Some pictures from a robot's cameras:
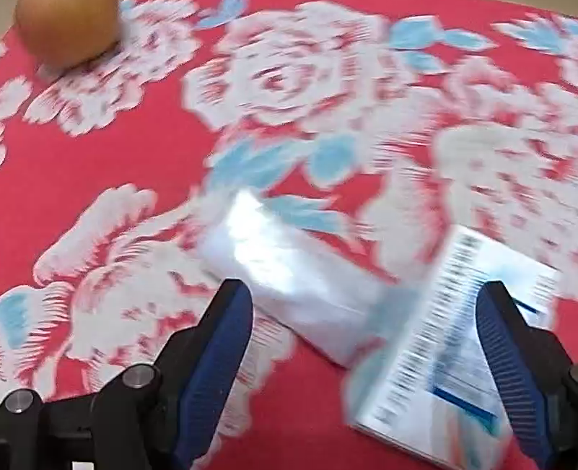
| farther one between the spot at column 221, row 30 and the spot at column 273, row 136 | spot at column 221, row 30 |
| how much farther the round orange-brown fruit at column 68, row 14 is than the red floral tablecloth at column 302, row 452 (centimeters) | 6.3 |
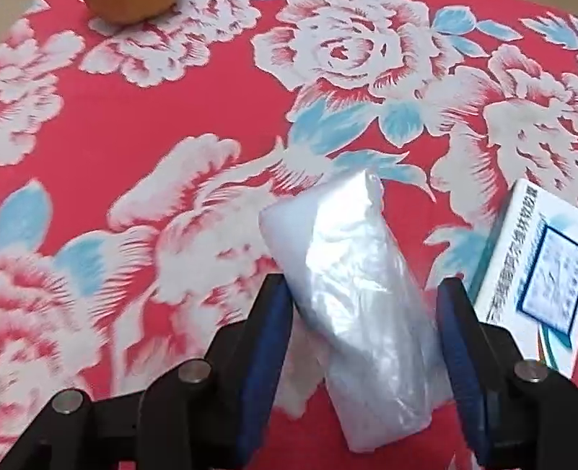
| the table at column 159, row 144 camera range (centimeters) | 20.7 |
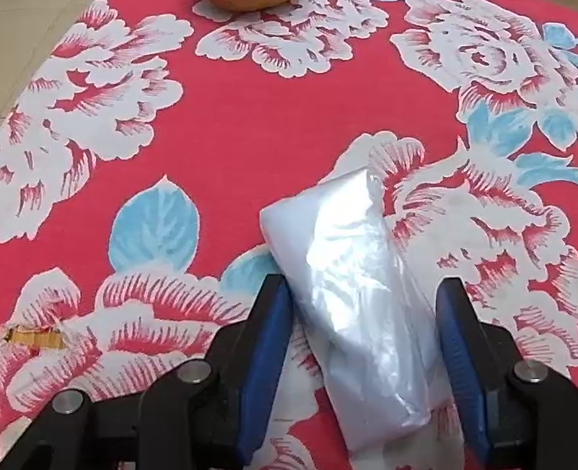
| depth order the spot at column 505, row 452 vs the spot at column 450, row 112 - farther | spot at column 450, row 112 |
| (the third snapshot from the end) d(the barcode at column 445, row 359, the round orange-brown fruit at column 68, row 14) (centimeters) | 25.4 |
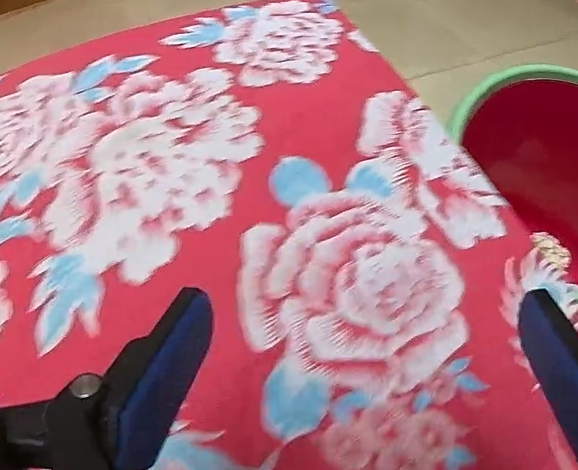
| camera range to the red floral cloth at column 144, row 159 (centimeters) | 27.4 |
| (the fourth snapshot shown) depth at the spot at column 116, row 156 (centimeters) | 27.6 |
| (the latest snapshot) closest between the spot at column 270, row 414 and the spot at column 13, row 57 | spot at column 270, row 414 |
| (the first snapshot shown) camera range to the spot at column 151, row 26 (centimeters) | 26.8 |
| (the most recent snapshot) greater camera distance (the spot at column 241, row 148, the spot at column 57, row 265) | spot at column 241, row 148 |
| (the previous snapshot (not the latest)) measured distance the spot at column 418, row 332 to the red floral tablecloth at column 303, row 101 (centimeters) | 11.8 |
